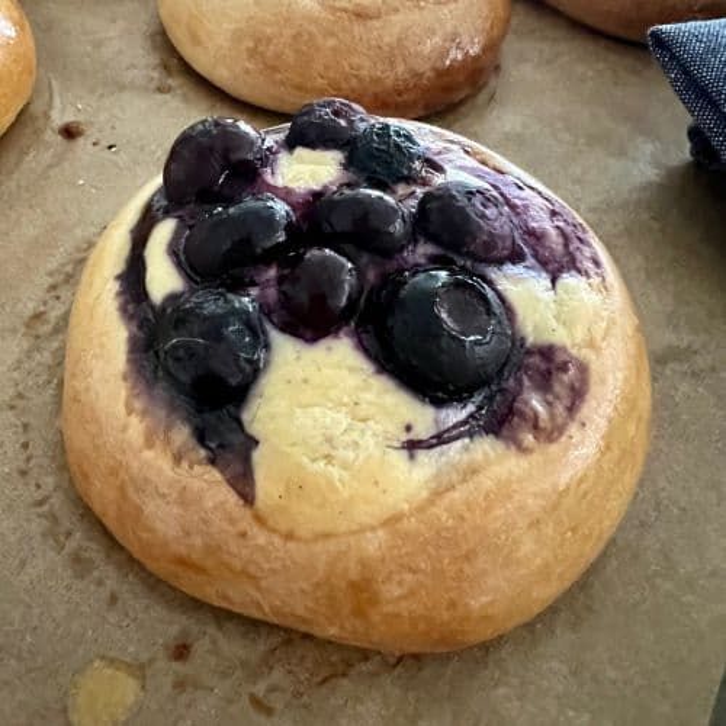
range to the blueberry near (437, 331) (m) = 0.211
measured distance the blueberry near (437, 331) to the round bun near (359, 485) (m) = 0.024
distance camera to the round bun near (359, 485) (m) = 0.215
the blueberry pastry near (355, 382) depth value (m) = 0.217
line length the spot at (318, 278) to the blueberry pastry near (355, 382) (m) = 0.016
